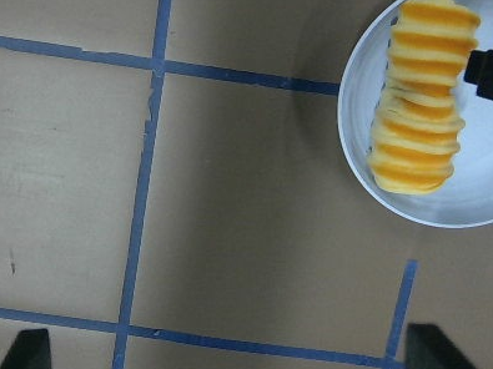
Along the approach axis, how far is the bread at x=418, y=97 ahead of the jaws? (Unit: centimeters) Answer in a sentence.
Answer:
The bread at x=418, y=97 lies ahead of the gripper tips, along the gripper axis, by 26.9 cm.
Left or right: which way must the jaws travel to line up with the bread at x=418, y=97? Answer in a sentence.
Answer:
The bread at x=418, y=97 is positioned to the gripper's right.
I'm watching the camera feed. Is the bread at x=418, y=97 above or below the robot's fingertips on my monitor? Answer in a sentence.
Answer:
The bread at x=418, y=97 appears above the robot's fingertips in the photo.
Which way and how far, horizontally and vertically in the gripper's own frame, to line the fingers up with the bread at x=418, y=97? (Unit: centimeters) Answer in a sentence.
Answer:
Aligning the claw with the bread at x=418, y=97 in the end effector's frame takes 15.9 cm right and 5.1 cm up.
